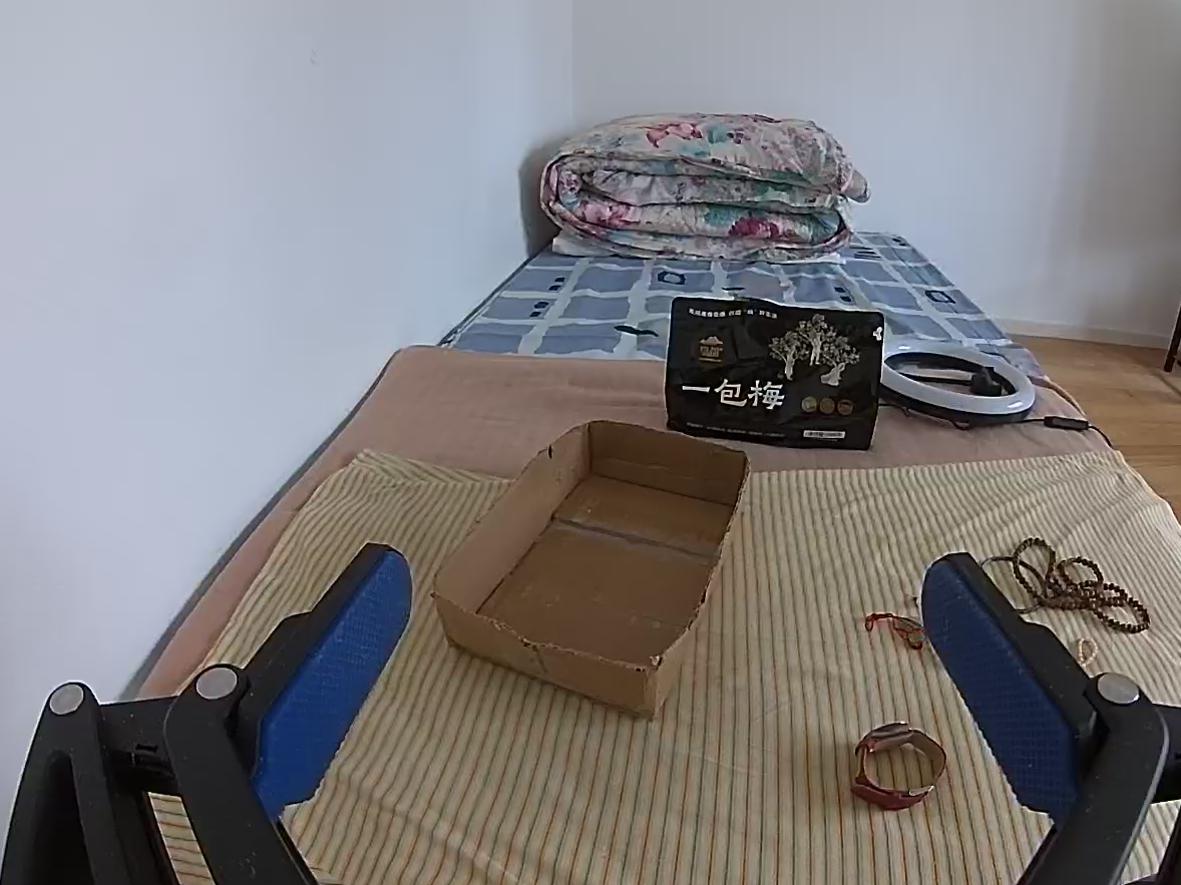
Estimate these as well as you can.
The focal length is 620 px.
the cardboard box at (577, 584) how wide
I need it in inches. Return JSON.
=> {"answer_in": 7.3}
